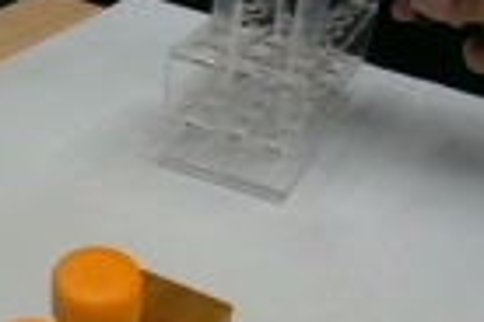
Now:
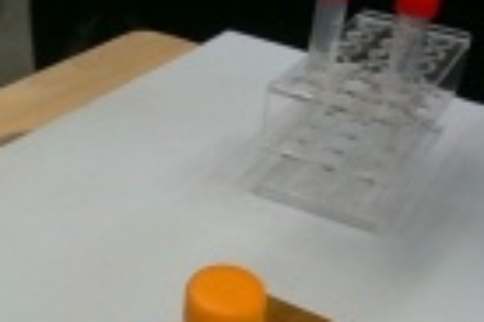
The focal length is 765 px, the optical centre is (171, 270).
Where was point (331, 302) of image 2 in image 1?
[237, 278]
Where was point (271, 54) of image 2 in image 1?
[179, 18]
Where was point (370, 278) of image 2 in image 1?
[277, 251]
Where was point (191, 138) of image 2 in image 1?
[93, 106]
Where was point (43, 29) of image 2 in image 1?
out of view
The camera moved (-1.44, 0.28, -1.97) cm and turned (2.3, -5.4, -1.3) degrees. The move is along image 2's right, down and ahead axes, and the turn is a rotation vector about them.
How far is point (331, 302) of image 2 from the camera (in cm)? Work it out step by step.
In image 1: (237, 278)
Lens distortion: small
Without the rotation = (237, 278) rotated by (-2.3, 5.4, 1.3) degrees = (310, 311)
Shift in x = 310 - 331 = -21 px
Pixels from centre = 310 - 171 = 139 px
Depth = (focal length * move right - pixels from centre * move ahead) / shift = (765 * (-1.44) - 139 * (-1.97)) / (-21) = (-1101.6 - (-273.83)) / (-21) = -827.77 / (-21) = 39.4 cm
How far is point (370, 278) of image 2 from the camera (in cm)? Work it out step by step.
In image 1: (277, 251)
Lens distortion: small
Without the rotation = (277, 251) rotated by (-2.3, 5.4, 1.3) degrees = (352, 285)
Shift in x = 352 - 370 = -18 px
Pixels from centre = 352 - 171 = 181 px
Depth = (focal length * move right - pixels from centre * move ahead) / shift = (765 * (-1.44) - 181 * (-1.97)) / (-18) = (-1101.6 - (-356.57)) / (-18) = -745.03 / (-18) = 41.4 cm
